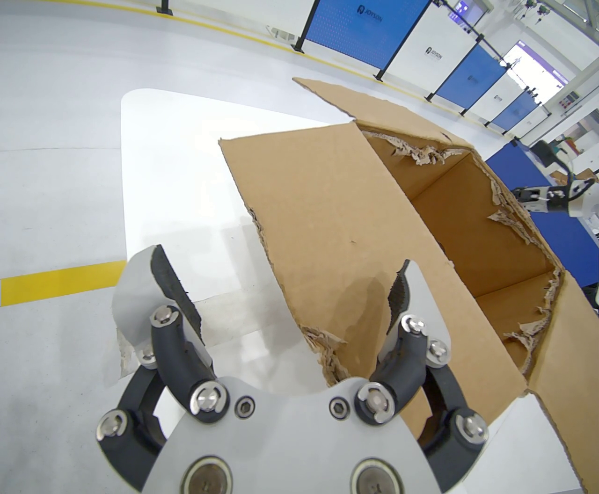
(1) Going by depth from the camera, is the point at (427, 320) the nearer one relative to the point at (346, 59)?
Solution: Yes.
(2) Where along the depth axis is the point at (468, 381), counting from the camera?
Solution: About 12.3 cm.
(3) From the camera, how far is the point at (462, 47)?
Solution: About 311.6 cm.
(4) Measured from the camera, is the point at (88, 341) farther than the point at (314, 44)?
Solution: No.
(5) Where along the depth axis is the point at (67, 205), counting from the camera?
Solution: About 83.7 cm.
(6) I'd like to know the distance between the point at (427, 320) and the point at (346, 59).
Solution: About 383.9 cm.
